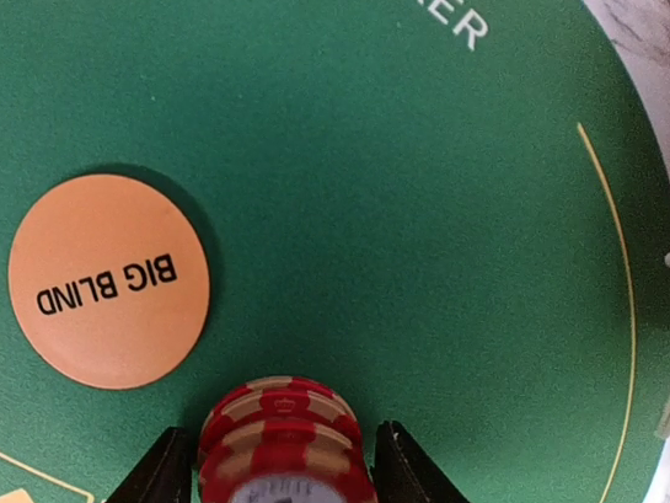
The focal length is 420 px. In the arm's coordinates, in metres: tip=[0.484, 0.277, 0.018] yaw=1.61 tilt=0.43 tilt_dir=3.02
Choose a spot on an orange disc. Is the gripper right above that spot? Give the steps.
Orange disc: pixel (106, 281)
Spot straight below the gripper: (283, 447)
Offset right in the image ≈ -0.039 m
Offset up in the image ≈ 0.042 m
Image right, in the arm's axes = (cos(yaw), sin(yaw)) = (cos(1.61), sin(1.61)) = (-0.039, 0.999)
Image up, in the arm's axes = (-sin(yaw), cos(yaw)) = (-0.999, -0.039)
Move = offset right · image right + offset up · image up = -0.039 · (-0.039, 0.999) + 0.042 · (-0.999, -0.039) = (-0.040, -0.041) m
Target = tip + move = (0.484, 0.277) + (-0.040, -0.041) = (0.444, 0.236) m
Distance to move = √((-0.040)² + (-0.041)²) = 0.057 m
Lined up (within 0.02 m)? 0.057 ≥ 0.02, so no
